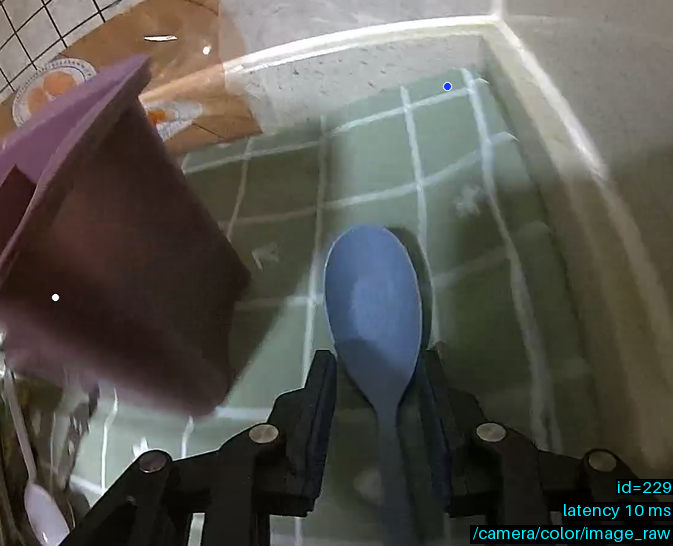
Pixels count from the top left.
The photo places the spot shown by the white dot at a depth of 7.0 cm.
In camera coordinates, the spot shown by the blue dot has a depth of 17.1 cm.
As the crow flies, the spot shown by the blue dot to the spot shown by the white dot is 18.9 cm.
